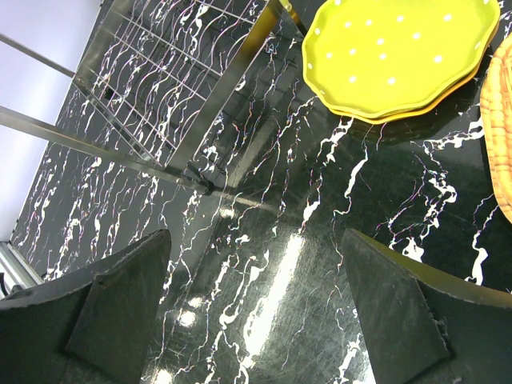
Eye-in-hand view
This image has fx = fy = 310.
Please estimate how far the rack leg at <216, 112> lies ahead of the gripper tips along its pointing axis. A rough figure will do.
The rack leg at <216, 112>: 26 centimeters.

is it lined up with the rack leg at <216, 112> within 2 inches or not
Nope.

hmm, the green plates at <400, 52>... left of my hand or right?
For the green plates at <400, 52>, it's right.

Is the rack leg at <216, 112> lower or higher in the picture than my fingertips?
In the picture, the rack leg at <216, 112> appears higher than the fingertips.

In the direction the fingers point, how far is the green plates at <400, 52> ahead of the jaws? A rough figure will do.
Something like 25 centimeters.

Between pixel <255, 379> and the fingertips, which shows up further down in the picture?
Pixel <255, 379> is further down in the picture.

